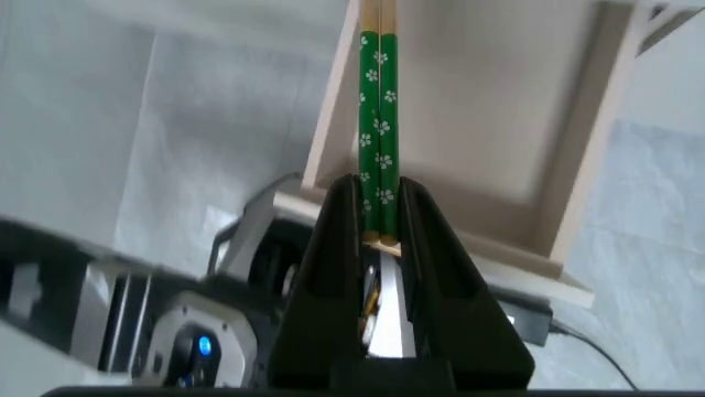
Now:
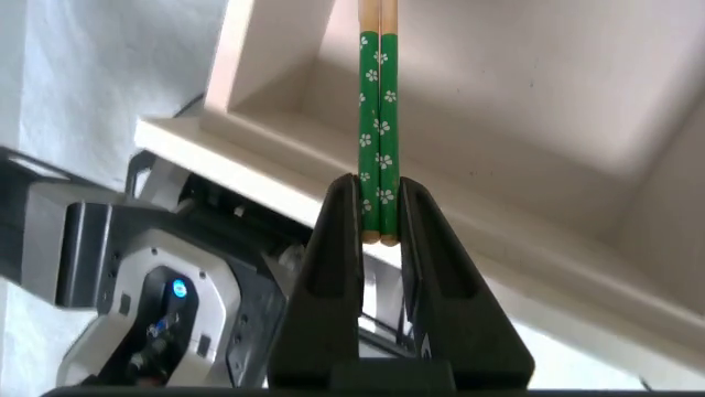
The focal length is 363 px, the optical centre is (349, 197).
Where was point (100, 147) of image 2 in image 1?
[177, 236]
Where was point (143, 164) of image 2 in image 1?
[226, 236]
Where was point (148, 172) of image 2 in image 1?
[228, 243]
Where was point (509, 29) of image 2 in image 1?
[451, 133]
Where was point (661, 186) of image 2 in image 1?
[541, 204]
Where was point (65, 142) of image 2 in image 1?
[149, 236]
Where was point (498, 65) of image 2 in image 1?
[449, 151]
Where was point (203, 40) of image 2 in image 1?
[257, 150]
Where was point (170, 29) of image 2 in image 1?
[233, 145]
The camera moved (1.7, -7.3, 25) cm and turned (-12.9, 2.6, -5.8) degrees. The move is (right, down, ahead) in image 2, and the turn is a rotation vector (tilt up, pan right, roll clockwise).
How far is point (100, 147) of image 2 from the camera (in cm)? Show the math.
In image 1: (177, 236)
Lens distortion: small
Without the rotation = (177, 236) rotated by (12.9, -2.6, 5.8) degrees = (156, 135)
Parallax in x = 156 - 100 = 56 px
Pixels from centre = 156 - 349 = -193 px
Depth = (focal length * move right - pixels from centre * move ahead) / parallax = (363 * 1.7 - (-193) * 25) / 56 = (617.1 - (-4825)) / 56 = 5442.1 / 56 = 97.2 cm
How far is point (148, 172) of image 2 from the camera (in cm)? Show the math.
In image 1: (228, 243)
Lens distortion: small
Without the rotation = (228, 243) rotated by (12.9, -2.6, 5.8) degrees = (209, 148)
Parallax in x = 209 - 148 = 61 px
Pixels from centre = 209 - 349 = -140 px
Depth = (focal length * move right - pixels from centre * move ahead) / parallax = (363 * 1.7 - (-140) * 25) / 61 = (617.1 - (-3500)) / 61 = 4117.1 / 61 = 67.5 cm
